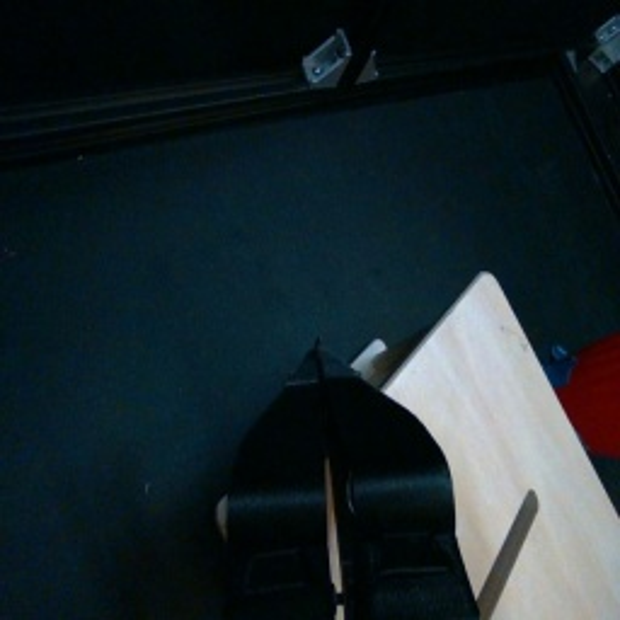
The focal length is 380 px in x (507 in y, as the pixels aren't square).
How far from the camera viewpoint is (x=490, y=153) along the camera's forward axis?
40.7 centimetres

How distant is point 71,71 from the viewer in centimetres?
20.4

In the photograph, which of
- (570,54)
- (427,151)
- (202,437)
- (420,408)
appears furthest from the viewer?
(570,54)

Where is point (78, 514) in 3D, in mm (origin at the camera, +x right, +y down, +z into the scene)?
(-108, 73, 180)

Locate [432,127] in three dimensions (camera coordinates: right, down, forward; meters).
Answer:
(0.128, -0.139, 0.373)

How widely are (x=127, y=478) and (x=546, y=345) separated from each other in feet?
1.24

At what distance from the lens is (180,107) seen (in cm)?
24.1

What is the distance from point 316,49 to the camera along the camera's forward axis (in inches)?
11.10

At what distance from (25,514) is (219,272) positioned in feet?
0.44

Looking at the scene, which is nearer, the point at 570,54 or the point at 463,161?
the point at 463,161

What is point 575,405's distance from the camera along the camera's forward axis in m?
0.31

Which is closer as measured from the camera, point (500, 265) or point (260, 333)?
point (260, 333)

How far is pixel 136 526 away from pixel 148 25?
0.659 ft

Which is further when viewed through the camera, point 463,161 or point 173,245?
point 463,161

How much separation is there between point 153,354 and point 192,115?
0.12 meters

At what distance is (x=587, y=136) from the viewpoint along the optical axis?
0.51m

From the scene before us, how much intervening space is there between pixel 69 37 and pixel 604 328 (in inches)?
20.98

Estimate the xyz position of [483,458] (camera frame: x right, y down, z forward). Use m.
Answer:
(0.076, 0.046, 0.159)

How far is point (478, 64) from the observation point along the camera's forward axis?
0.41 metres

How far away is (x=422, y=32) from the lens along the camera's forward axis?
0.34m

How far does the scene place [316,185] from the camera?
0.957ft

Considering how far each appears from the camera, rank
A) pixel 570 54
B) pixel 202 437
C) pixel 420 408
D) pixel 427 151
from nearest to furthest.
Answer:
pixel 420 408, pixel 202 437, pixel 427 151, pixel 570 54

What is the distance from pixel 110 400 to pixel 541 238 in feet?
1.42
